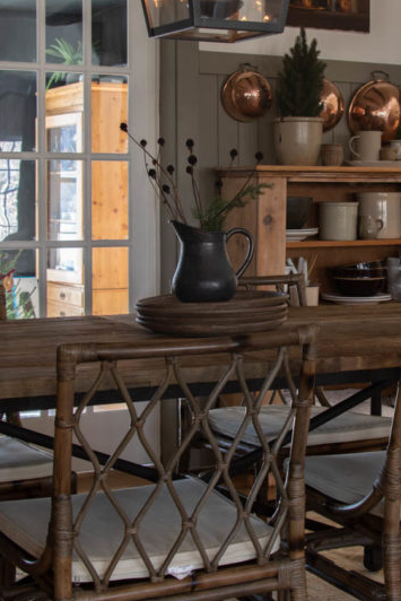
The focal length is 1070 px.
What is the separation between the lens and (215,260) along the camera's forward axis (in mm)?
2475

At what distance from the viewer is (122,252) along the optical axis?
459 centimetres

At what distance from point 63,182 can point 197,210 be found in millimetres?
573

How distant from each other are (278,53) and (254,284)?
185cm

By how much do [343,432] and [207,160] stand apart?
1.95 m

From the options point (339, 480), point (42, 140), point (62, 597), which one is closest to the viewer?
point (62, 597)

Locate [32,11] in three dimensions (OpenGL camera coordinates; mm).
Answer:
(-693, 1190, -4399)

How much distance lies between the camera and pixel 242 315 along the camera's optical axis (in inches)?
93.1

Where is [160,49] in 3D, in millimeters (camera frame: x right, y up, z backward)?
(-170, 1079, -4558)

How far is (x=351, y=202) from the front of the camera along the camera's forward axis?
4.74 meters

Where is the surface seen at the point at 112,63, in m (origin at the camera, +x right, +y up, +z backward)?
(-0.38, 1.01, -4.55)

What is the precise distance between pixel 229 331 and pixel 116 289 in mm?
2306

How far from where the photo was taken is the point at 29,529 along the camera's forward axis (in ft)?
6.55

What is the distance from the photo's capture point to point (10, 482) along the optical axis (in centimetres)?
258

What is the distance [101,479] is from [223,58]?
3151 mm

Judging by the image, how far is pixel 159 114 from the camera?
4.58 m

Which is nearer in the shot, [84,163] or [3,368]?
[3,368]

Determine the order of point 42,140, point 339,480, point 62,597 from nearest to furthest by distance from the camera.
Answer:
point 62,597 → point 339,480 → point 42,140

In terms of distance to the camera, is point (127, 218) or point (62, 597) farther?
point (127, 218)

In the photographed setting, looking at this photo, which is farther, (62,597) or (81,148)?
(81,148)

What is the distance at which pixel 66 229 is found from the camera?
177 inches

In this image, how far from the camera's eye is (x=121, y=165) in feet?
15.0

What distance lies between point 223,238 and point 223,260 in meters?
0.05
